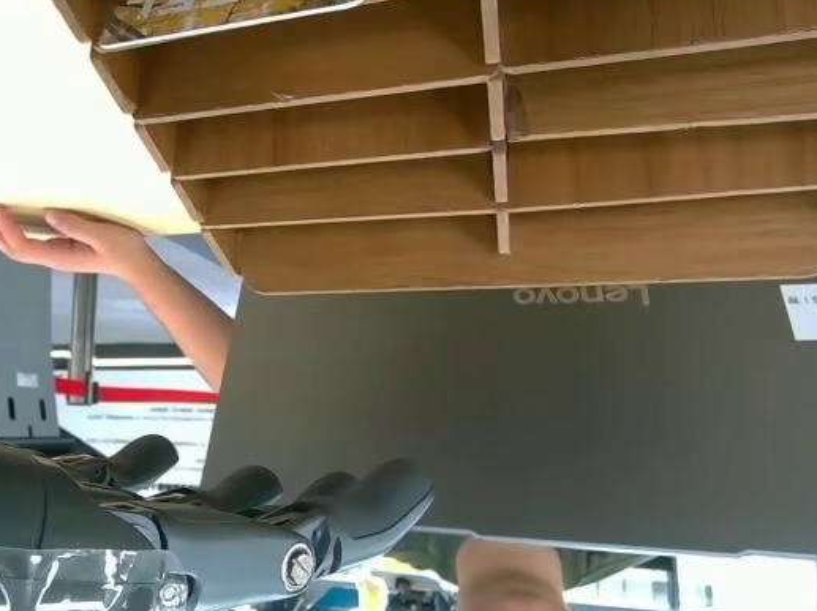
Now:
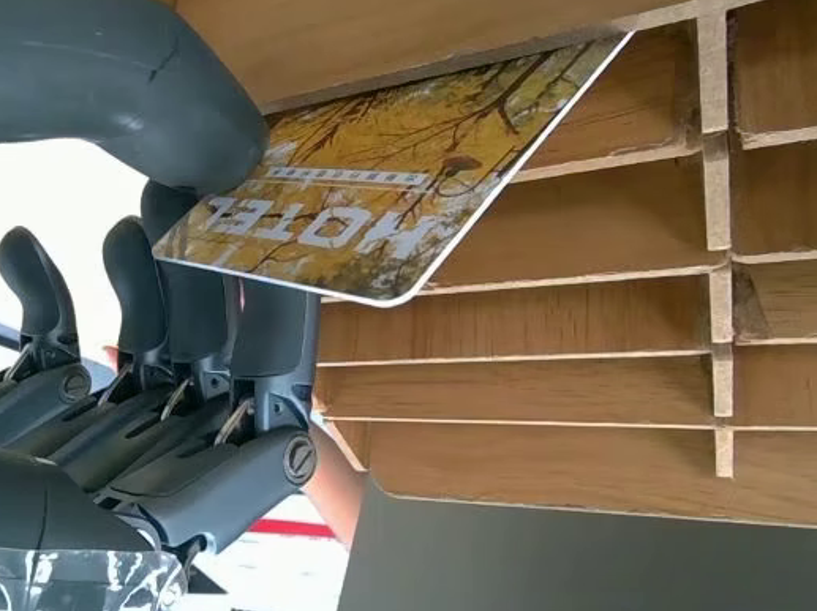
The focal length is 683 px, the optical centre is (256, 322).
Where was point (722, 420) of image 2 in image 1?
[501, 205]
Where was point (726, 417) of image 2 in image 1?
[503, 202]
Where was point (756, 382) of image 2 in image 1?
[522, 173]
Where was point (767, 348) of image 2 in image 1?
[528, 144]
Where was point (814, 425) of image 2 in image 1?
[558, 203]
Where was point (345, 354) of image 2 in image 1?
[219, 166]
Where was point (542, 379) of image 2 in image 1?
[374, 182]
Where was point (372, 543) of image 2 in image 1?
[247, 343]
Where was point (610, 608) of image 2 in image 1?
[429, 377]
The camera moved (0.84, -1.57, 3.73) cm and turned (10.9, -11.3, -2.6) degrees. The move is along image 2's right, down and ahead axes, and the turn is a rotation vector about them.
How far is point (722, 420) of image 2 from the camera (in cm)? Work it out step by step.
Match in image 1: (501, 205)
Lens distortion: small
Corrected for the turn = (501, 205) rotated by (-10.9, 11.3, 2.6) degrees = (665, 347)
Shift in y = 347 - 420 = -73 px
Pixels from centre = 347 - 322 = 25 px
Depth = (focal length * move down - pixels from centre * move ahead) / shift = (683 * (-1.57) - 25 * 3.73) / (-73) = (-1072.31 - 93.25) / (-73) = -1165.56 / (-73) = 16.0 cm
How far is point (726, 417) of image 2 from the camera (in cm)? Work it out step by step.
Match in image 1: (503, 202)
Lens distortion: small
Corrected for the turn = (503, 202) rotated by (-10.9, 11.3, 2.6) degrees = (667, 344)
Shift in y = 344 - 417 = -73 px
Pixels from centre = 344 - 322 = 22 px
Depth = (focal length * move down - pixels from centre * move ahead) / shift = (683 * (-1.57) - 22 * 3.73) / (-73) = (-1072.31 - 82.06) / (-73) = -1154.37 / (-73) = 15.8 cm
